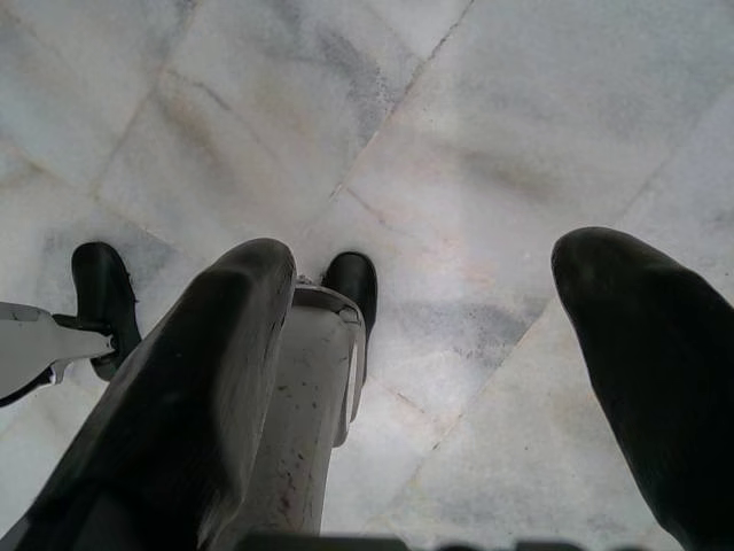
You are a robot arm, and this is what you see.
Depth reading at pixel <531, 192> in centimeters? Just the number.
60.3

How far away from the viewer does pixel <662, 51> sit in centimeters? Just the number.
58.4

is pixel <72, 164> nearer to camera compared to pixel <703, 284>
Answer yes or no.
No.

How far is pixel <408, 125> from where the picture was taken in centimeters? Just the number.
60.0

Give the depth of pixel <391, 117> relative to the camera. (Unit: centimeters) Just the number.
60.0

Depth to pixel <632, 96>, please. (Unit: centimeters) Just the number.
59.0

